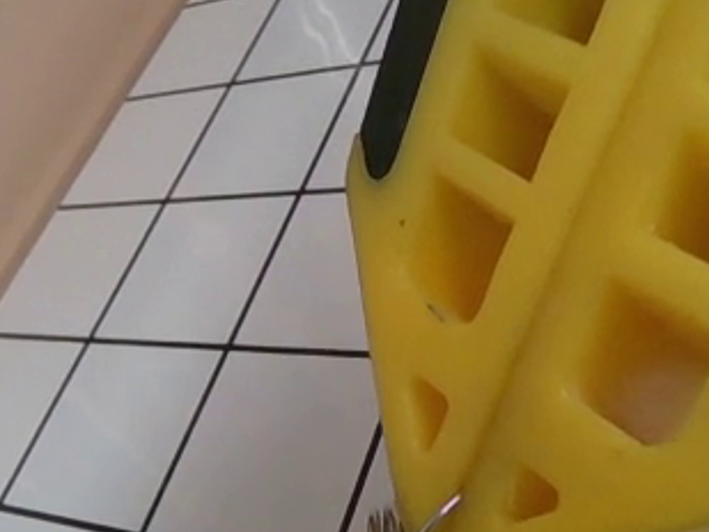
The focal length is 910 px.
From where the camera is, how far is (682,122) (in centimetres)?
6.3

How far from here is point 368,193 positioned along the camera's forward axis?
0.278 ft

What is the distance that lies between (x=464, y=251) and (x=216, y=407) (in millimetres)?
353

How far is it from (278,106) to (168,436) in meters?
0.226

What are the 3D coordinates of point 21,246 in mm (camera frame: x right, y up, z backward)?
(-216, 12, -596)

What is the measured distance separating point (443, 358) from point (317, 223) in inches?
15.60

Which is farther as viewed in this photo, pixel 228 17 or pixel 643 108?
pixel 228 17

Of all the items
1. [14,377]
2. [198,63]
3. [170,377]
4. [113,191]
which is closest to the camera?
[170,377]

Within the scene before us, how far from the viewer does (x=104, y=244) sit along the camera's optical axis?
0.552 metres

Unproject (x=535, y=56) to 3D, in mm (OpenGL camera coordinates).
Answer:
(14, 16, -72)

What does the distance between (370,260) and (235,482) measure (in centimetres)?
32.2

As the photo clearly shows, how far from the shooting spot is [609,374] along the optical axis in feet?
0.231

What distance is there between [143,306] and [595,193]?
0.448 m

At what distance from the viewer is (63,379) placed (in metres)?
0.487

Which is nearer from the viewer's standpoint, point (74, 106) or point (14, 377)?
point (14, 377)

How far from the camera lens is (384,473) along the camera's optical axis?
355 mm

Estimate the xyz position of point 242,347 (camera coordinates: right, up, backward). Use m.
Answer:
(-0.054, -0.040, -0.440)

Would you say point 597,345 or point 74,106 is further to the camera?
point 74,106

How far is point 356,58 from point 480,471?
498 millimetres

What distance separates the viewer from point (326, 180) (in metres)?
0.493

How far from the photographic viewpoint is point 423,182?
8.0 cm

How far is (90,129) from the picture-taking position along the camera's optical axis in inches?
25.71

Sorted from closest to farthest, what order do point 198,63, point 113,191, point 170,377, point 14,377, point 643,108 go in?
1. point 643,108
2. point 170,377
3. point 14,377
4. point 113,191
5. point 198,63
